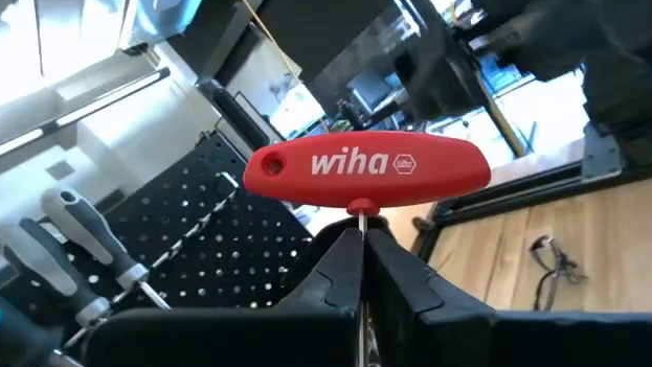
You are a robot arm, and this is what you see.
**Are the camera and the surface at <110, 146> separated by more than 6900 mm? Write 1 for yes and 0 for no.**
0

**Estimate the camera's range to the surface at <240, 183>. Measure in millimeters. Tell me briefly.**
About 389 mm.

**I'd like the distance from the camera to the surface at <29, 301>. Measure in millimeters. Answer in a sentence.**
The camera is 241 mm from the surface at <29, 301>.

**I'd like to know the distance between the surface at <626, 78> and the surface at <607, 230>. Measure in millimeters. Answer in a sentence.**
It comes to 201 mm.

